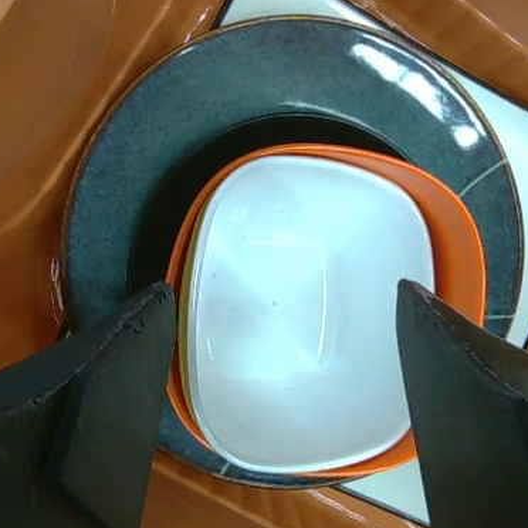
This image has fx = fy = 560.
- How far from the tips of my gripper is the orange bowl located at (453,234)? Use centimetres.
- 8.2 cm
